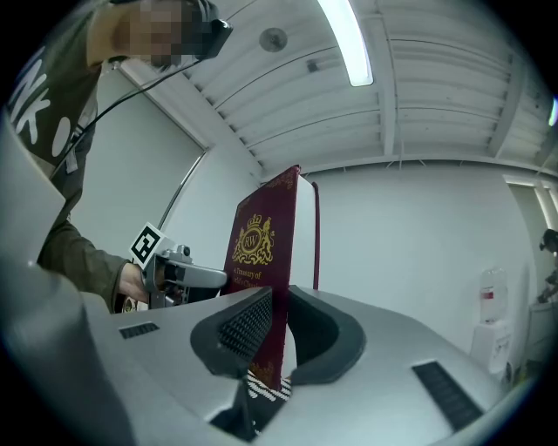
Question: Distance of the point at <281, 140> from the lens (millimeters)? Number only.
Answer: 1584

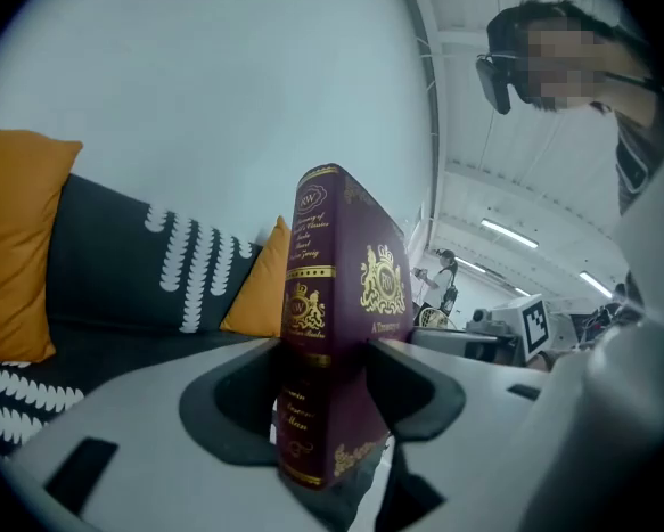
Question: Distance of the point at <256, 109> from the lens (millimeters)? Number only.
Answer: 381

